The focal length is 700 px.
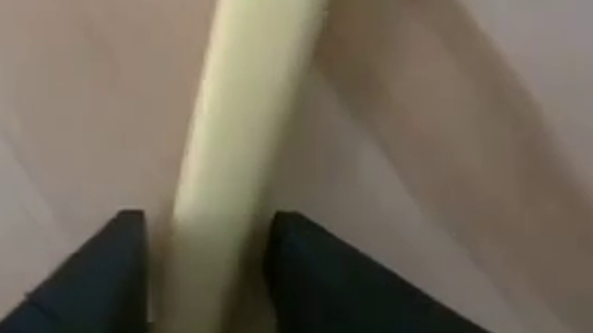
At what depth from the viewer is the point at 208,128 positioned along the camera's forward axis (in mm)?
106

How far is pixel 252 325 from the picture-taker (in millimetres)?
103

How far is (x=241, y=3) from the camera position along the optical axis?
108 millimetres

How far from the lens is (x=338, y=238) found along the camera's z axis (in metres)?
0.097

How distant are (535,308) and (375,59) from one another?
42 mm

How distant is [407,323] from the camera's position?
0.074 metres

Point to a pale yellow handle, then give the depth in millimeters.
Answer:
(265, 59), 110 millimeters

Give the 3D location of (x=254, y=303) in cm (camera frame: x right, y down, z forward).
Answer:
(-0.7, 2.0, 10.4)

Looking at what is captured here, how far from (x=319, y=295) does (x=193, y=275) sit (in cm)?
2.1

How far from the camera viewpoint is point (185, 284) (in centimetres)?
9.9

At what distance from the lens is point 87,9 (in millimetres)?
97

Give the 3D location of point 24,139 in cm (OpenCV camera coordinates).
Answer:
(-3.6, -0.3, 8.8)

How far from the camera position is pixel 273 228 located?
10.1 cm

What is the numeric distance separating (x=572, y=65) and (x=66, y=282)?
0.257 ft
